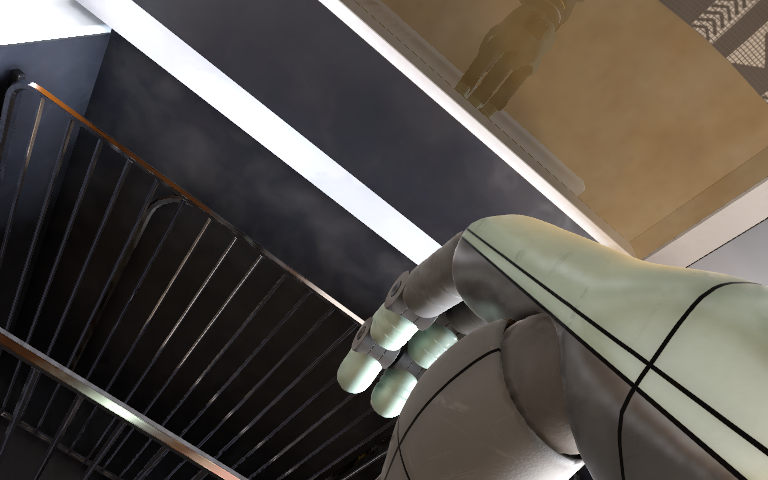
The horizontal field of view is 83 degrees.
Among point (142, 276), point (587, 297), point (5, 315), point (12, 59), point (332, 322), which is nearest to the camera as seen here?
point (587, 297)

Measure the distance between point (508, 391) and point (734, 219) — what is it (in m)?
0.397

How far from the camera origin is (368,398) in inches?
22.55

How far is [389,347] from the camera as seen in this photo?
0.660ft

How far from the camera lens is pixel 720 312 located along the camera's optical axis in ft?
0.214

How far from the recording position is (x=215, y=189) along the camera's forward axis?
0.458m

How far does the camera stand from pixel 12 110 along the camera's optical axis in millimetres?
336

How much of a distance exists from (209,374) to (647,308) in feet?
2.092

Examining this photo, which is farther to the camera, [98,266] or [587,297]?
[98,266]

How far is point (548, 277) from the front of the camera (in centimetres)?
9.6

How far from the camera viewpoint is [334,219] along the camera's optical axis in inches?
17.64

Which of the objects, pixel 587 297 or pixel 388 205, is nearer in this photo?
pixel 587 297

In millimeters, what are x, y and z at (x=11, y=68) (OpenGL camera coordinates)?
(-278, 128, -327)

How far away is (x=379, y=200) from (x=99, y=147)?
23.0 centimetres

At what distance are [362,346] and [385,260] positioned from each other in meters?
0.259

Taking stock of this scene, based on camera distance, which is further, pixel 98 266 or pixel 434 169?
pixel 98 266

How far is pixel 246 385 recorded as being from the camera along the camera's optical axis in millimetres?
609

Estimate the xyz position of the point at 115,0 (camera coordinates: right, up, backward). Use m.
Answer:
(-0.227, 0.202, -0.369)

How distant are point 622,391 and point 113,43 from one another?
19.06 inches

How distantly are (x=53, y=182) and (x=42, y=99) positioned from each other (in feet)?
0.232

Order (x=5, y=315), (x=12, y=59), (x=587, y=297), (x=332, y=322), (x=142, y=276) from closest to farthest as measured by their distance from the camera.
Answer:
(x=587, y=297) < (x=12, y=59) < (x=142, y=276) < (x=332, y=322) < (x=5, y=315)

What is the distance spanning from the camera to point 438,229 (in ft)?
1.357

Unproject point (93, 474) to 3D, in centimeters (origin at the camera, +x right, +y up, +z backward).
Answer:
(-40.7, -32.9, -61.3)
